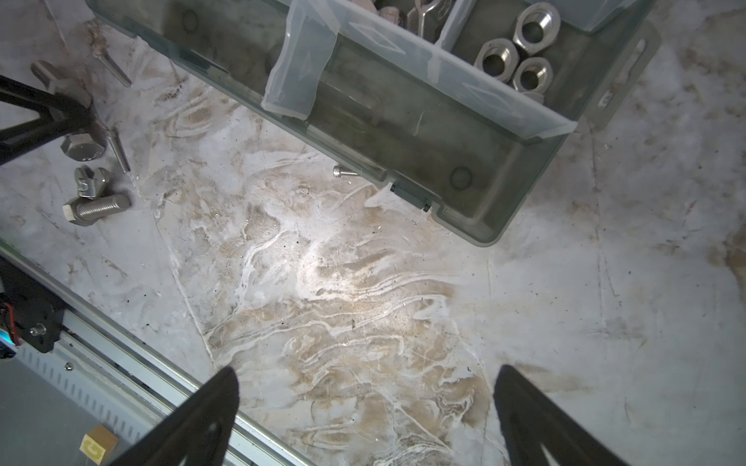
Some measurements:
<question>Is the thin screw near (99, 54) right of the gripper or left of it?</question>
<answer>Left.</answer>
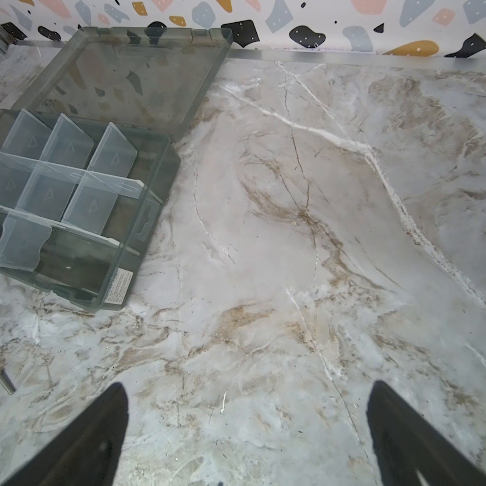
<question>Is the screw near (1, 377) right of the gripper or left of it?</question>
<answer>Left.</answer>
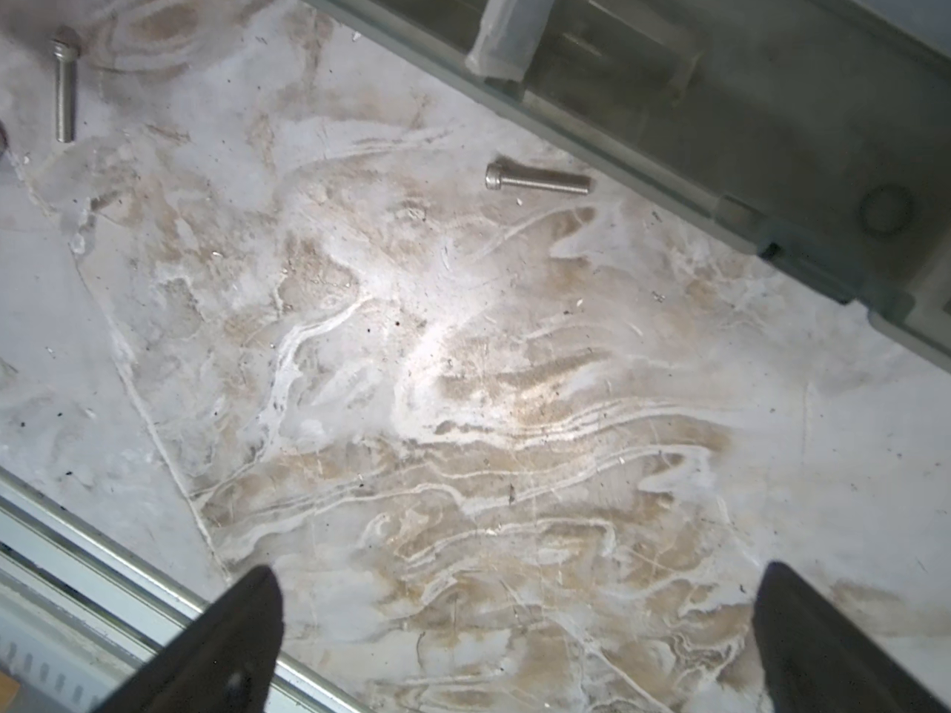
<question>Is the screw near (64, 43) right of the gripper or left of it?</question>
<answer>Left.</answer>
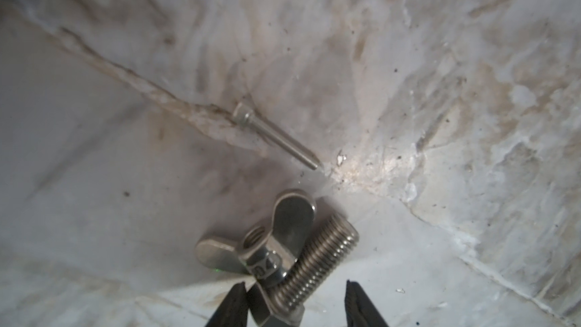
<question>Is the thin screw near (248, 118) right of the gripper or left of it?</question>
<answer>Left.</answer>
